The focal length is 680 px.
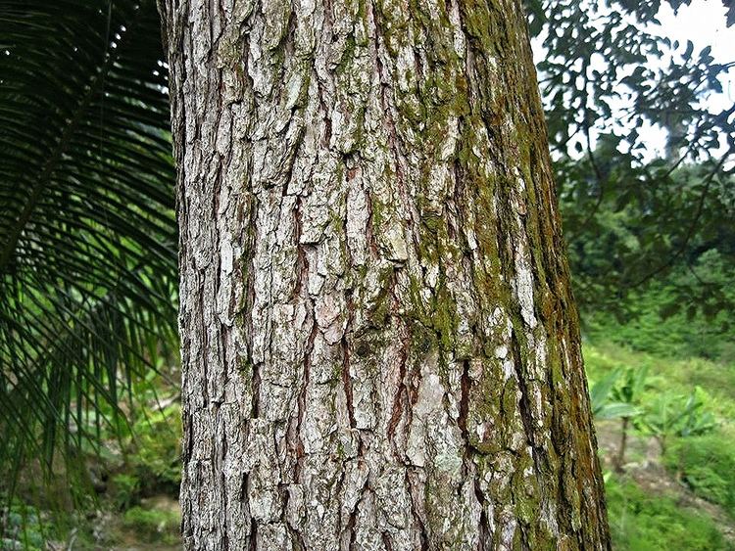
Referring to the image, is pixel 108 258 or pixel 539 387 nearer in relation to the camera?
pixel 539 387

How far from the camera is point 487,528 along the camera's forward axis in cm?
82

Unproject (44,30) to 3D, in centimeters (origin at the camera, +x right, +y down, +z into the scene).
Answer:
(-84, -64, 177)

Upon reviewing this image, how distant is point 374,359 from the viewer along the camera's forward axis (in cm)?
84

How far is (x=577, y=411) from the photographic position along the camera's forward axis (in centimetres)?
93

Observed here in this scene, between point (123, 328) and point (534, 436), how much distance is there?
1.91 m

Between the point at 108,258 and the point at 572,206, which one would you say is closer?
the point at 108,258

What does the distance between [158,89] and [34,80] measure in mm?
332

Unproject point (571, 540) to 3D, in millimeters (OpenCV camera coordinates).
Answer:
(264, 343, 874)

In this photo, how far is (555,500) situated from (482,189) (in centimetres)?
41

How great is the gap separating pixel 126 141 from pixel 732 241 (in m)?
2.23

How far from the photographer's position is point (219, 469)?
0.90m

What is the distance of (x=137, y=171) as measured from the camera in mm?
2230

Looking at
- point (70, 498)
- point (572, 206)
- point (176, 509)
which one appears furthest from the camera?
point (176, 509)

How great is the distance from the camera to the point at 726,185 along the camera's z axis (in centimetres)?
249

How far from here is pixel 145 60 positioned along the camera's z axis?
6.24 ft

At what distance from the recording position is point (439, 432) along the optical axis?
2.71ft

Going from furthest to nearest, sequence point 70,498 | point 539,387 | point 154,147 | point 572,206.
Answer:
point 572,206
point 70,498
point 154,147
point 539,387

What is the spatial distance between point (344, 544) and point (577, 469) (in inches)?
12.9

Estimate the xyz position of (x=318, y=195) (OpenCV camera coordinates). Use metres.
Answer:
(-0.06, -0.10, 0.86)

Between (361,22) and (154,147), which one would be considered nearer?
(361,22)

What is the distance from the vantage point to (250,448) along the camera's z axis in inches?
34.2

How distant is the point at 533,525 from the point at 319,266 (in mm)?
419
